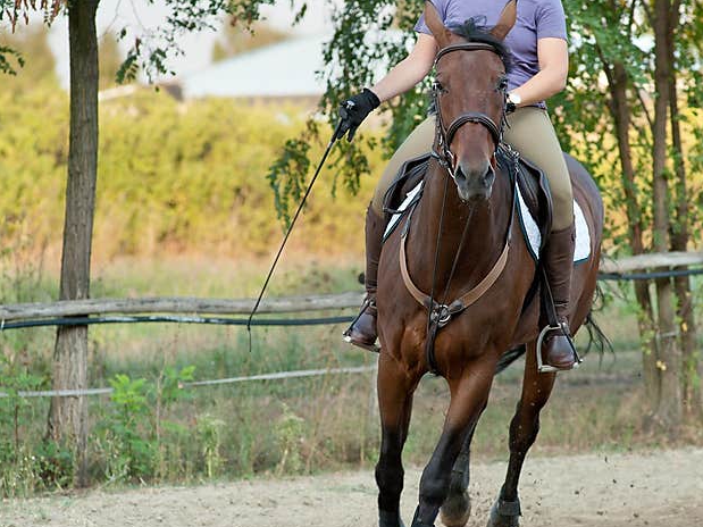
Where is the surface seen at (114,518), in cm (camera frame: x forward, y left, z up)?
(1369, 129, -139)

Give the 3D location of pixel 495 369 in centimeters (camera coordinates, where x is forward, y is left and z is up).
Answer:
(1139, -66, -48)

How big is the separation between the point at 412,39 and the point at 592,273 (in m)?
3.76

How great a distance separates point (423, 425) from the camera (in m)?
18.4

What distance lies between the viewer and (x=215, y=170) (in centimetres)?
3806

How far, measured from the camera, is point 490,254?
10602mm

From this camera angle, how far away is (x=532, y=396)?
13863 millimetres

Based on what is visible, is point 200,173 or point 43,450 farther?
point 200,173

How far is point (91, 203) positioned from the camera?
16.0 metres

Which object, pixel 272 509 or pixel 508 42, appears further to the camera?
pixel 272 509

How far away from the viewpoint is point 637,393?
20033 millimetres

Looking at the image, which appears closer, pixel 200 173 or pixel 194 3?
pixel 194 3

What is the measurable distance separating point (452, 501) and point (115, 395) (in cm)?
356

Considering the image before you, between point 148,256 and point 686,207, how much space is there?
17639 millimetres

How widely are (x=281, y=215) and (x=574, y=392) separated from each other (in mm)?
5516

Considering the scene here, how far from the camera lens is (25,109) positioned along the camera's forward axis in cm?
3626

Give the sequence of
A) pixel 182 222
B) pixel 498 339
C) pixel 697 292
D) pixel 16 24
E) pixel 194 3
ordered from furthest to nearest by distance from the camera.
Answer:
pixel 182 222 → pixel 697 292 → pixel 194 3 → pixel 16 24 → pixel 498 339

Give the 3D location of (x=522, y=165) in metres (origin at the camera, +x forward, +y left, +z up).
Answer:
(11.46, -0.78, 0.45)

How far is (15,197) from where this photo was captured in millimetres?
34162

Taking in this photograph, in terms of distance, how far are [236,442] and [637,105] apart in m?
4.74

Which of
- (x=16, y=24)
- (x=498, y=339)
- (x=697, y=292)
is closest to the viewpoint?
(x=498, y=339)

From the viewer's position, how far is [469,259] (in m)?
10.5

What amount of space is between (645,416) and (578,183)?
5488 millimetres
